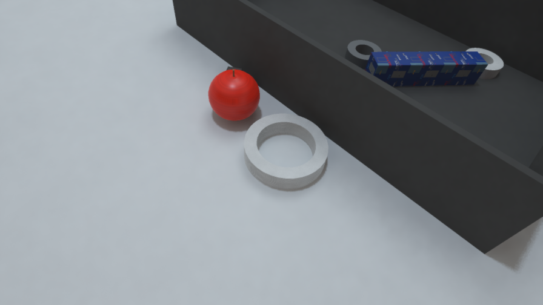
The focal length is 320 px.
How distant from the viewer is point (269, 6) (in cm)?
66.8

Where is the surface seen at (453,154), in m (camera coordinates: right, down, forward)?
(0.182, 0.002, 0.323)

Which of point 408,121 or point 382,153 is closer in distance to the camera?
point 408,121

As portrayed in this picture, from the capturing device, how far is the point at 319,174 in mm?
409

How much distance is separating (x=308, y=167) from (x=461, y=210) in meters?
0.173

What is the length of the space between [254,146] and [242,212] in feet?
0.276

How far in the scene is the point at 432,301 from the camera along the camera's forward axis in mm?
326

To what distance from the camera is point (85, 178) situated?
1.270ft

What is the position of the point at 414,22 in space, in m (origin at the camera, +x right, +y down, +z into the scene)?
(0.295, -0.269, 0.667)

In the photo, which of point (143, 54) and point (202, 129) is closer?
point (202, 129)

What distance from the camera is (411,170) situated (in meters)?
0.375

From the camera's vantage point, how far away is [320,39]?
0.604 meters

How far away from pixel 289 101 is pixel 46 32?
17.71 inches

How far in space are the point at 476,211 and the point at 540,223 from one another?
0.406ft

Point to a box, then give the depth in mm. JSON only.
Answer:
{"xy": [426, 68], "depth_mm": 507}

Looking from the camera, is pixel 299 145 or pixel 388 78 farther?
pixel 388 78

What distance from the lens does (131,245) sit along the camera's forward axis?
1.116 ft

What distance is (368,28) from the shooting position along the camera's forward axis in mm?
640
